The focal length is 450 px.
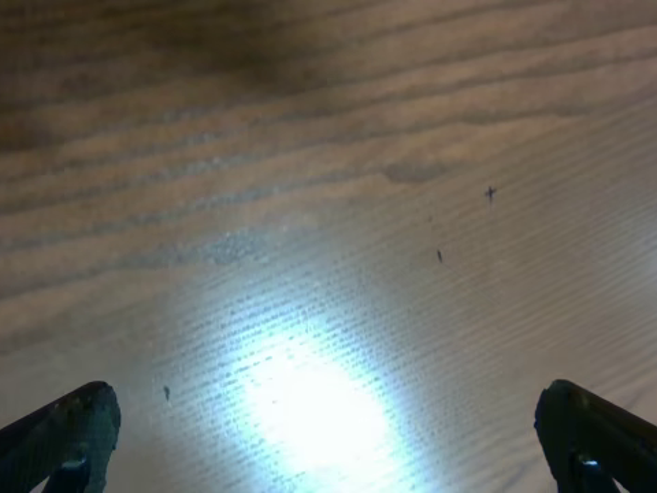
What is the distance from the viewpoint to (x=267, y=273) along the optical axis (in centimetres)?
18.5

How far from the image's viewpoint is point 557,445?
8.9 cm

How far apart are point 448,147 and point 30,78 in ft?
0.525

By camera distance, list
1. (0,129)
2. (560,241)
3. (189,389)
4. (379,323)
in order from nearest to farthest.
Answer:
(0,129) < (189,389) < (379,323) < (560,241)

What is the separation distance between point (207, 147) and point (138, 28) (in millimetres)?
45

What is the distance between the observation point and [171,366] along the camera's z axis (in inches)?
7.11

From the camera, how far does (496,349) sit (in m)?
0.231

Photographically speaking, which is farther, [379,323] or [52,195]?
[379,323]

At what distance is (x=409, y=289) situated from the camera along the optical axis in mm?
207

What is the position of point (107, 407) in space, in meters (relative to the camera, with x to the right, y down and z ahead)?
(-0.046, 0.033, 0.092)

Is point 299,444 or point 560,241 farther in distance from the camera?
point 560,241

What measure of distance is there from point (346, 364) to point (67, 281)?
120 millimetres

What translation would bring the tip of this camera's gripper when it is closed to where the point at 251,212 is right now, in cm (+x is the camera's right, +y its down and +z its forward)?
(-3.0, -4.7, 8.2)

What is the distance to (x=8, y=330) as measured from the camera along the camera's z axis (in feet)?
0.524

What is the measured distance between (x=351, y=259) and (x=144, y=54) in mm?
111

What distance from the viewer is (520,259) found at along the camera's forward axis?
0.223 m

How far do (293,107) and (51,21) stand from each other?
8.4 centimetres

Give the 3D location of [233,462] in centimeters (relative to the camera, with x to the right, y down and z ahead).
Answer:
(-4.3, 9.7, 19.8)

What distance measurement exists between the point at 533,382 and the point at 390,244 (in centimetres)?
12.3

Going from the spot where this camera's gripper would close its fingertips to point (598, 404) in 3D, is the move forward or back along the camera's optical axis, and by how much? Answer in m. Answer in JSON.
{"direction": "back", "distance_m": 0.017}

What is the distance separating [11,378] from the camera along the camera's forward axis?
16.3cm

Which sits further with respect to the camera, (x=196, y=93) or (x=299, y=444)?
(x=299, y=444)

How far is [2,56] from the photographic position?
0.142 metres

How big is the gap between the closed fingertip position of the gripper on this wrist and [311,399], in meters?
0.114

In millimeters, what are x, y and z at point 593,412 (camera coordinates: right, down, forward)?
(47, 29, 78)

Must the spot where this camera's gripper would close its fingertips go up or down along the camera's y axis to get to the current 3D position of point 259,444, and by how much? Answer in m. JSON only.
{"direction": "down", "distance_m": 0.056}

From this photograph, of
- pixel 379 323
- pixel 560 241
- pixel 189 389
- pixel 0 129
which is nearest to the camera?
pixel 0 129
